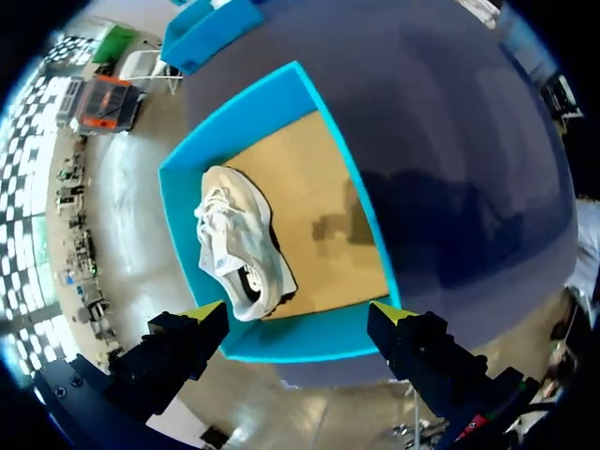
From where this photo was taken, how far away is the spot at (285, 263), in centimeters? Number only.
36.0

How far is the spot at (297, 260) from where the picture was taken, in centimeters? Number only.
36.0

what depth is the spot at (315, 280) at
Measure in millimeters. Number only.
353

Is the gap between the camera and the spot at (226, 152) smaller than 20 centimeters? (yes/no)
No.

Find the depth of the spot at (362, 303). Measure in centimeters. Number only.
32.7

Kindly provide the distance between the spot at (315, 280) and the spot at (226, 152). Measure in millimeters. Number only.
301

